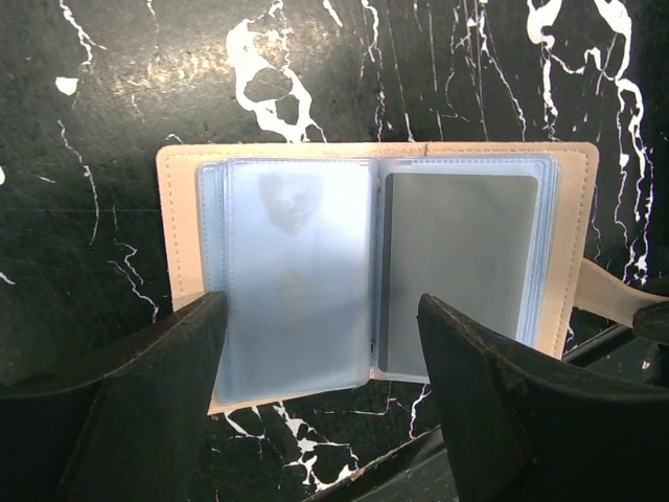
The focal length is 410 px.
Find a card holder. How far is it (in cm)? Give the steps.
Position in the image: (324, 250)
Endpoints: (203, 284), (547, 269)
Size in the image = √((547 − 203)² + (284 − 269)²) = 344 px
Physical size ≈ 12.9 cm
Distance = focal length × physical size / size in the image = 410 × 12.9 / 344 = 15.4 cm
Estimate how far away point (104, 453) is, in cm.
6.8
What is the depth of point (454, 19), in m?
0.163
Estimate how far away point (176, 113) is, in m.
0.135
